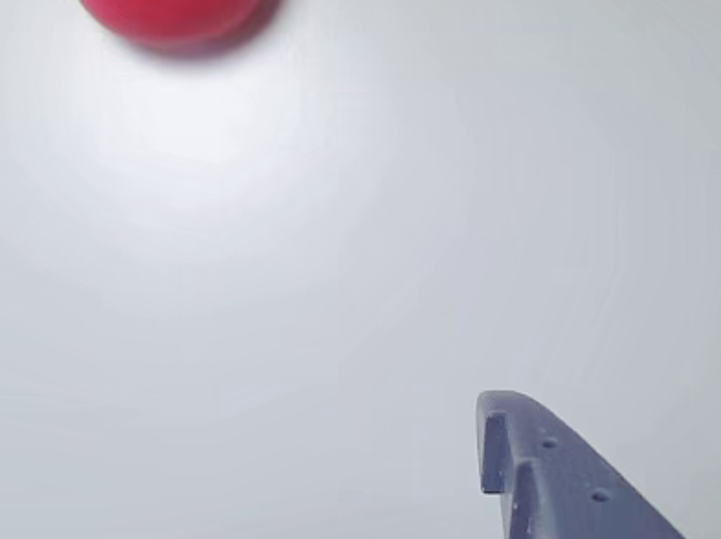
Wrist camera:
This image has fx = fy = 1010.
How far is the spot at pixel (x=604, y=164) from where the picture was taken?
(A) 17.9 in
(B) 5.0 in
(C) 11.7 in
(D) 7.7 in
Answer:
C
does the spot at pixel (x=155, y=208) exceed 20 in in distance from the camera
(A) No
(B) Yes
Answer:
A
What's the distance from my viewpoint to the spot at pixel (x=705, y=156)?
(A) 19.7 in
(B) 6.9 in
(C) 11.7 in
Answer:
C
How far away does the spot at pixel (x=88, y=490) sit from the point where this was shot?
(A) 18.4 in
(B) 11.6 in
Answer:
B
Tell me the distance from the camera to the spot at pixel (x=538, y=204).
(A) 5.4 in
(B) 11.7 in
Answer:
B
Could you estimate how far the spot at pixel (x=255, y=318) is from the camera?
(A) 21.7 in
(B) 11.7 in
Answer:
B
